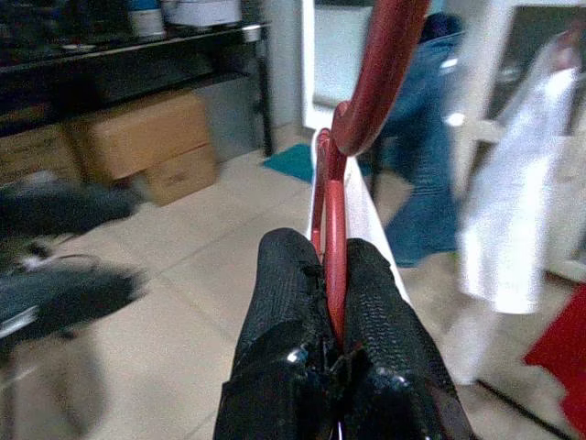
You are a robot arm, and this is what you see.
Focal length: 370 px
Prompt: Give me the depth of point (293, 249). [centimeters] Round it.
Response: Looks like 8 centimeters.

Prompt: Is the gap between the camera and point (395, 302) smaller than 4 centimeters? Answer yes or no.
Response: no

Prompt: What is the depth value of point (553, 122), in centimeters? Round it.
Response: Close to 49 centimeters.

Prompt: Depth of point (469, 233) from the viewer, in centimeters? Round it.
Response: Somewhere near 63 centimeters.

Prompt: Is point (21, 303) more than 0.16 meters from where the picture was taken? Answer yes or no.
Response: no

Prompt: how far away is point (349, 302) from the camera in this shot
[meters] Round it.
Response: Depth: 0.07 meters.

